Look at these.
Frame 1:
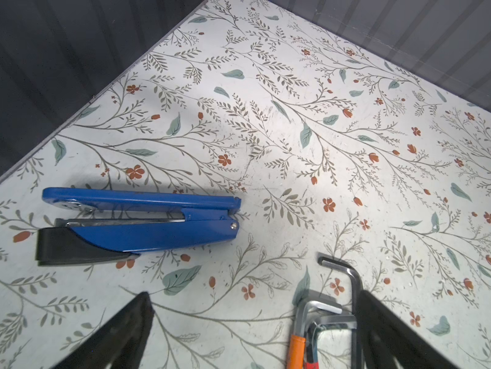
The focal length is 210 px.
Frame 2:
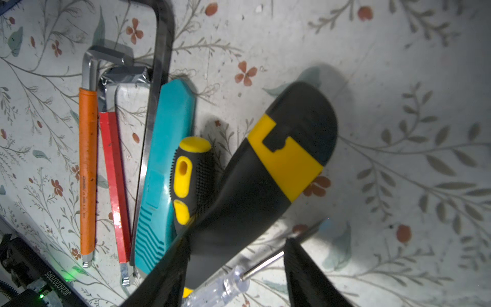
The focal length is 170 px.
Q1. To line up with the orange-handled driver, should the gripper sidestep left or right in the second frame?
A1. Left

